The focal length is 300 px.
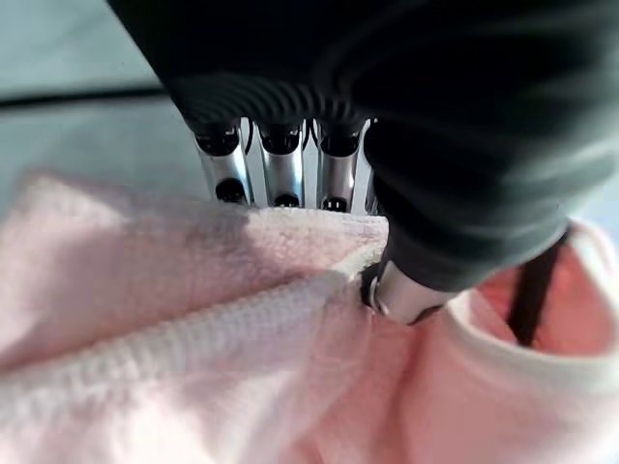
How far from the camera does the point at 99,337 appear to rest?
132mm

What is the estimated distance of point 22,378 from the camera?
0.391 feet

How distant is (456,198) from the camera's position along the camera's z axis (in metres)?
0.066

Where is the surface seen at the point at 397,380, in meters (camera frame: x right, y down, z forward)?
(0.040, 0.065, 0.150)

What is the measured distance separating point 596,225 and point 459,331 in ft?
0.799

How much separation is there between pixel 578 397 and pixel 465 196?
106 millimetres

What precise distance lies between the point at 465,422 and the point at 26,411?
0.179m

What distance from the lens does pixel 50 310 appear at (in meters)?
0.131

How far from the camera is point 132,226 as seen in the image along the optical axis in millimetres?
143

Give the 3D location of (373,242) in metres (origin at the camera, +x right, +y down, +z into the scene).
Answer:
(0.027, -0.004, 0.143)

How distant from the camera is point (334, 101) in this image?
7.6 cm

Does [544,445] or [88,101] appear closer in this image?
[544,445]

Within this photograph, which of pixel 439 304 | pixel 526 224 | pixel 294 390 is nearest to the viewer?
pixel 526 224

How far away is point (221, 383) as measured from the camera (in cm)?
13.5

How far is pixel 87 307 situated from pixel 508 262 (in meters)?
0.162

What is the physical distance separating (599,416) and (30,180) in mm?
245

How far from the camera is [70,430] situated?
0.121 meters

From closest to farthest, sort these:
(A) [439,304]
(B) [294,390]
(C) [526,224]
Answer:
(C) [526,224] → (A) [439,304] → (B) [294,390]

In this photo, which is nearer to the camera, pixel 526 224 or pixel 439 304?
pixel 526 224

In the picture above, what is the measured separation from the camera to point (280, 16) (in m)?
0.057

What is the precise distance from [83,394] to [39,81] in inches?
6.52

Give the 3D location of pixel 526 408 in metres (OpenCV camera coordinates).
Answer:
(0.086, 0.065, 0.125)

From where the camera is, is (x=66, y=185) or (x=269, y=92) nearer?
(x=269, y=92)
